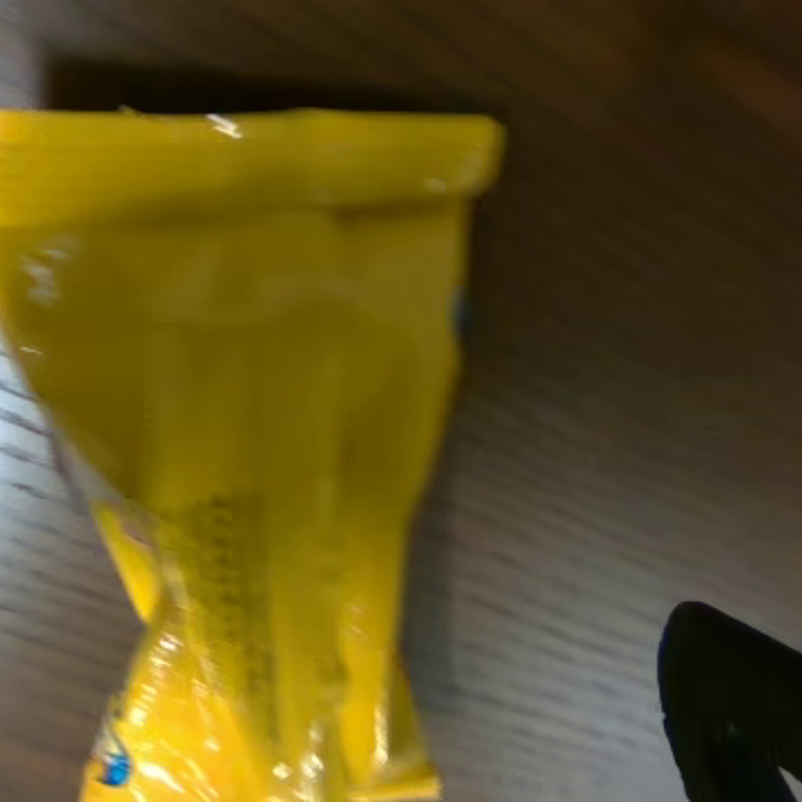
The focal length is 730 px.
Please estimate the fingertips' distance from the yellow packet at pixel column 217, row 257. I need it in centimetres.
5 centimetres.
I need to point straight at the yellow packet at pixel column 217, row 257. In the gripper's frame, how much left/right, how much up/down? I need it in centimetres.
Left: 1 centimetre, then up: 5 centimetres.
